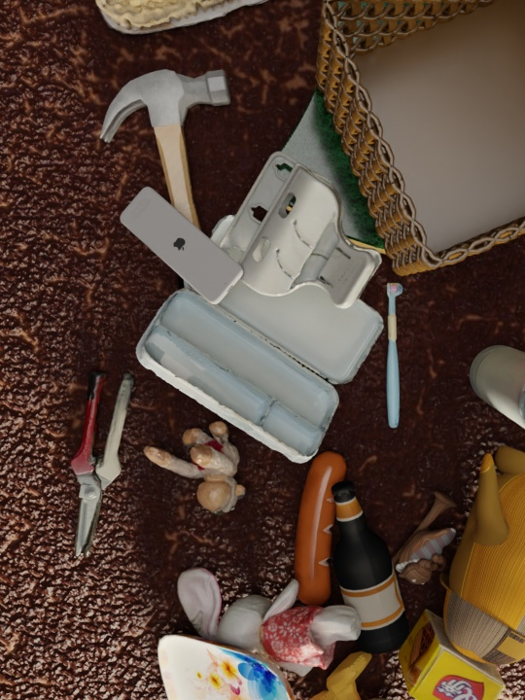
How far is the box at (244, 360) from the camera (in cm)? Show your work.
Endpoints: (164, 302), (338, 406)
Actual size ≈ 20.4 cm
Apparent size = sqrt((338 - 164)^2 + (406 - 302)^2) = 203 px
Focal length ≈ 890 px
Depth = focal length * actual size / apparent size = 890 * 20.4 / 203 = 89.4 cm
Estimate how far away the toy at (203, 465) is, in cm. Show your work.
Endpoints: (186, 429), (223, 513)
Actual size ≈ 9.4 cm
Apparent size = sqrt((223 - 186)^2 + (513 - 429)^2) = 92 px
Depth = focal length * actual size / apparent size = 890 * 9.4 / 92 = 90.9 cm
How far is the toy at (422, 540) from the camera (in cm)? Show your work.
Endpoints: (454, 502), (405, 579)
Actual size ≈ 9.7 cm
Apparent size = sqrt((454 - 405)^2 + (579 - 502)^2) = 91 px
Depth = focal length * actual size / apparent size = 890 * 9.7 / 91 = 94.9 cm
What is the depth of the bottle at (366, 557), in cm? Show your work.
Endpoints: (337, 483), (387, 653)
Actual size ≈ 18.4 cm
Apparent size = sqrt((387 - 337)^2 + (653 - 483)^2) = 177 px
Depth = focal length * actual size / apparent size = 890 * 18.4 / 177 = 92.5 cm
